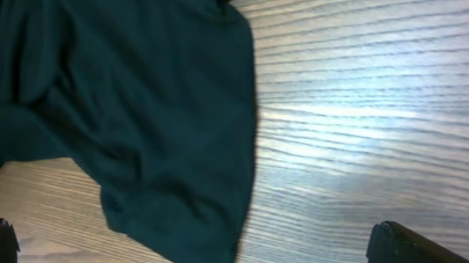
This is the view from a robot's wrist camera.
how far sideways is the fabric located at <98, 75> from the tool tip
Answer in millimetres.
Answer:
left: 101
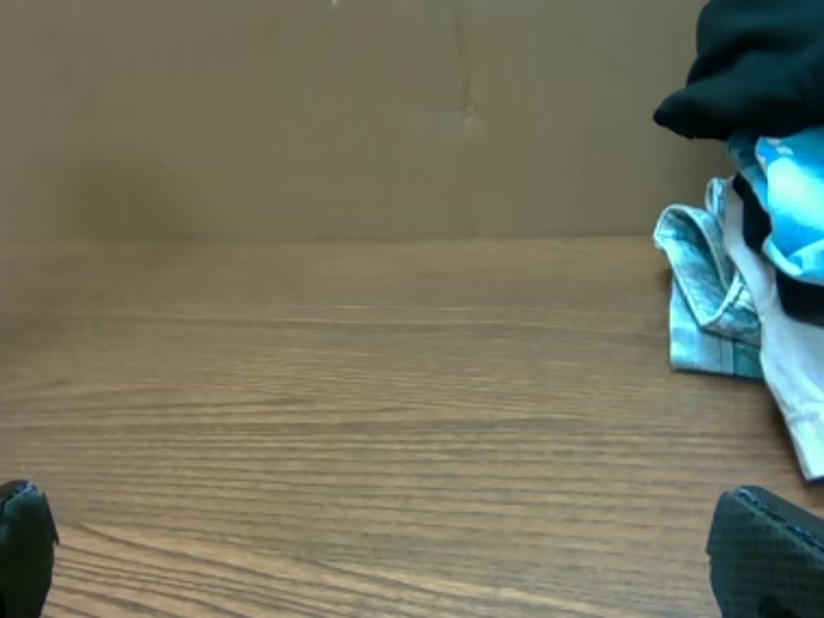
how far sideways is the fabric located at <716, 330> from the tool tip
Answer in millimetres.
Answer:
right: 187
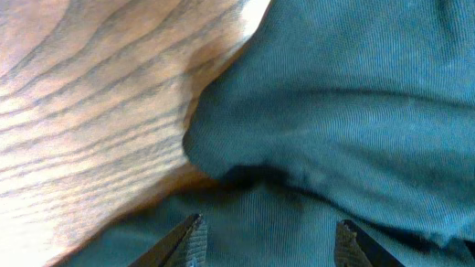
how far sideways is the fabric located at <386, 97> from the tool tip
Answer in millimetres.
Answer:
right: 49
